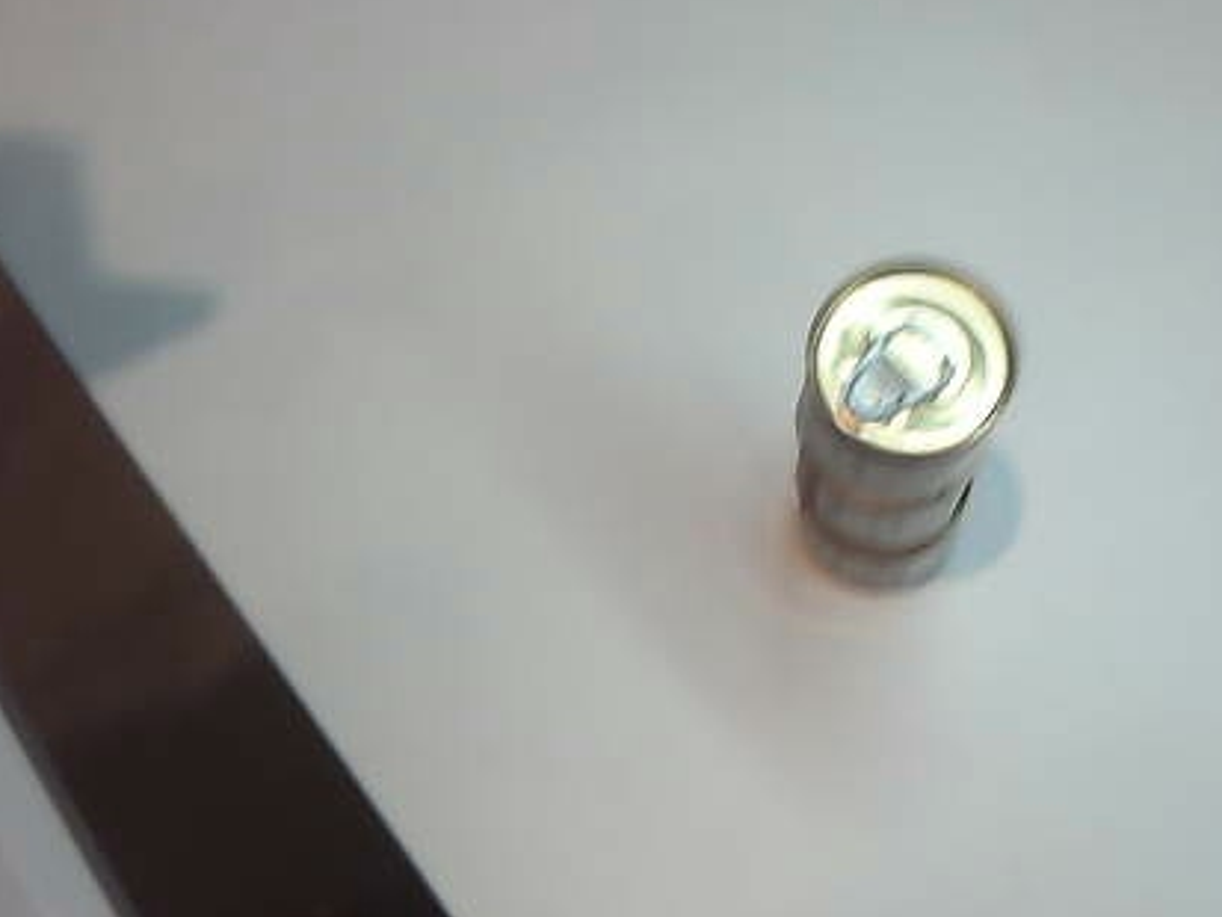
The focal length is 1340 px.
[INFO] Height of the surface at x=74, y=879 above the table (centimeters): 0.0
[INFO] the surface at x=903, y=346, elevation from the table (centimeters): 10.8
